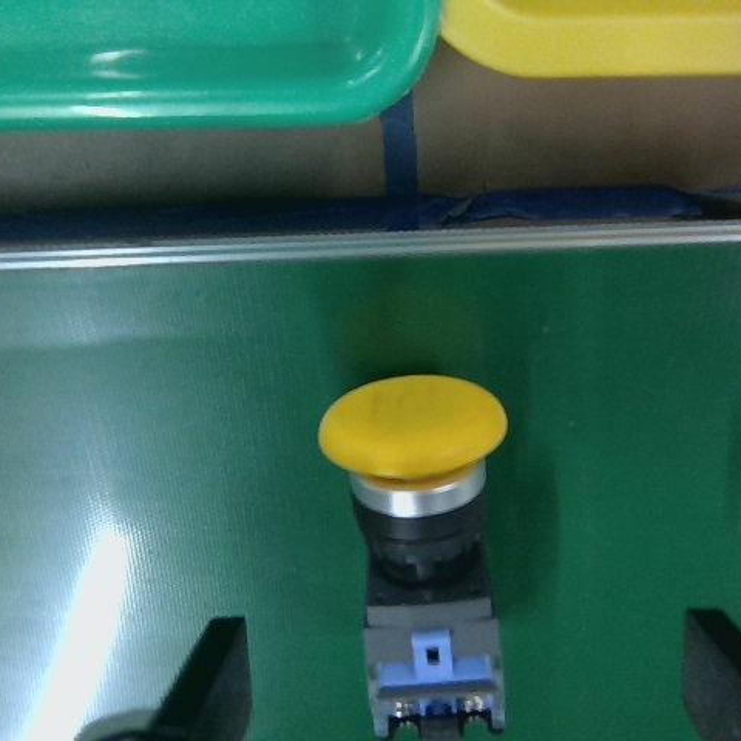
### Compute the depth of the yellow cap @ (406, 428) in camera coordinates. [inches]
The camera is 6.0 in from the yellow cap @ (406, 428).

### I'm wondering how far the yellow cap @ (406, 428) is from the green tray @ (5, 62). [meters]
I get 0.155 m.

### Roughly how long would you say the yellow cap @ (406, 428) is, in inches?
I'd guess 1.6 in.

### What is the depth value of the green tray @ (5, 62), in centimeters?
19.8 cm from the camera.

